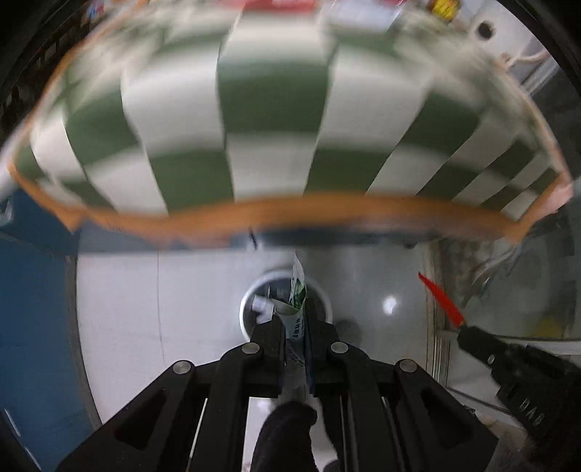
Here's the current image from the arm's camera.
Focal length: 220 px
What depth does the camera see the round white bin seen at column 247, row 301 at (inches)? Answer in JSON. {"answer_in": 23.1}
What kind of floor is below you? It is a light-coloured floor of large square tiles.
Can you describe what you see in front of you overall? I'm looking down past my black gripper at a light tiled floor, where a round white container with a dark inside stands. Above it is the edge of a surface with a green and white checkered cover and an orange-brown border, with some blurry items at the far side. A small, shiny piece of something is at the tips of my gripper.
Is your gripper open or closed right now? Mostly closed, with the fingertips together.
